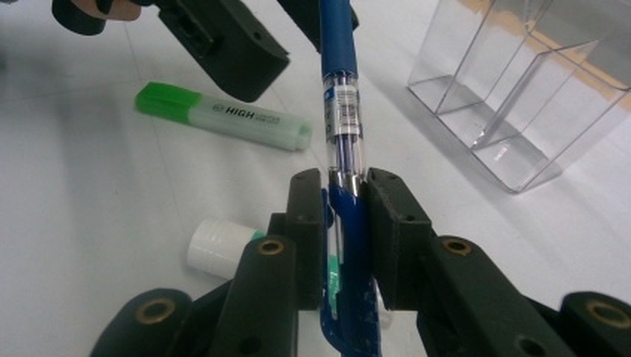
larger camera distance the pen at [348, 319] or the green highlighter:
green highlighter
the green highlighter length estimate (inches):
5
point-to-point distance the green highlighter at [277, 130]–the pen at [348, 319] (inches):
6
